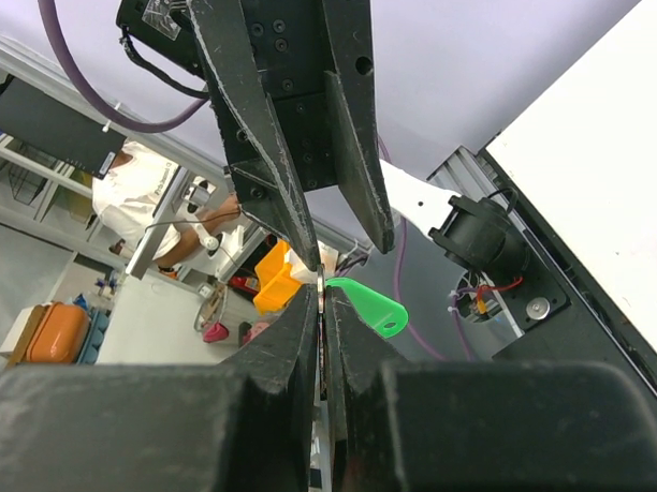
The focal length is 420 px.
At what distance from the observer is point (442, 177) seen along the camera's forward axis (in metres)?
0.797

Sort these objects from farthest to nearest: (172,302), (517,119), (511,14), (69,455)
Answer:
(172,302), (517,119), (511,14), (69,455)

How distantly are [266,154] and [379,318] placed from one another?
78mm

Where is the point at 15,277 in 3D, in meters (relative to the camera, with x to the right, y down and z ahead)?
(-1.894, 0.188, 2.536)

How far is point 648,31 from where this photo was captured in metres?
0.573

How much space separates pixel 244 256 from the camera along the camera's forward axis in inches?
57.08

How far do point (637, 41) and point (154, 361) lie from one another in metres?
2.502

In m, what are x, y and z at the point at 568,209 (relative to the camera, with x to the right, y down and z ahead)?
(0.321, -0.049, 0.559)

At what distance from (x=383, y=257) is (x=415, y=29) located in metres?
0.407

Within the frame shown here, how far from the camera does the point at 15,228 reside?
2.693 metres

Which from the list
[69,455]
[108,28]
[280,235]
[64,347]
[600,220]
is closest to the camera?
[69,455]

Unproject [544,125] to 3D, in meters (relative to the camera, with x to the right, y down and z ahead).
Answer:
(0.338, -0.188, 0.653)

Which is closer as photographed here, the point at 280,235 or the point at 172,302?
the point at 280,235

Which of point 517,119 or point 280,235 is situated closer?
point 280,235

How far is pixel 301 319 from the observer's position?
0.353 ft

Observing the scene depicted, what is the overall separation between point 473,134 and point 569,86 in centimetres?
17.2

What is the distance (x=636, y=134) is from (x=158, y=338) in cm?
254.5

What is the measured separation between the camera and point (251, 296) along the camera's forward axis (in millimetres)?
2817

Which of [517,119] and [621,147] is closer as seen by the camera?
[621,147]

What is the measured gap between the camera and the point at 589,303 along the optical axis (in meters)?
0.490

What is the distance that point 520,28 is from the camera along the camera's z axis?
0.654m

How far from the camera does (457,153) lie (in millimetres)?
788

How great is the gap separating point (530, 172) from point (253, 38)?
0.567m
